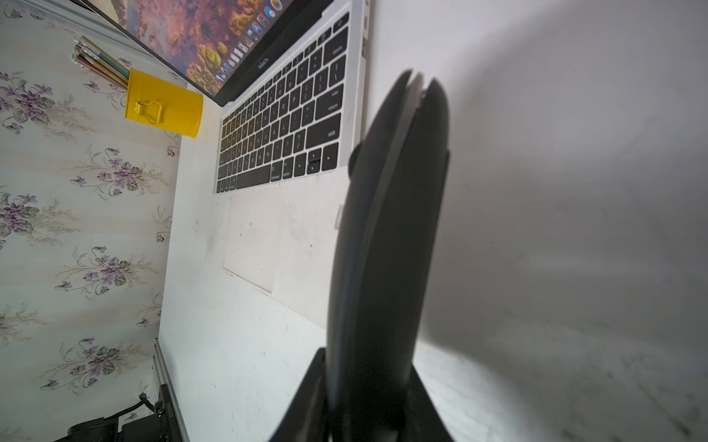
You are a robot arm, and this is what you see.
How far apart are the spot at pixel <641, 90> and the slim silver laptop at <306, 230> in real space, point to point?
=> 163mm
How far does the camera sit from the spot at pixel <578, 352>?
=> 77mm
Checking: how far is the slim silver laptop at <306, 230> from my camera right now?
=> 176mm
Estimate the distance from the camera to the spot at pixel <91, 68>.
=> 412mm
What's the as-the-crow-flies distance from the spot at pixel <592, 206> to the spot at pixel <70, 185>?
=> 905mm
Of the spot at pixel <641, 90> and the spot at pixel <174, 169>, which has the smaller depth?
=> the spot at pixel <641, 90>
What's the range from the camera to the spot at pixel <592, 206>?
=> 77mm
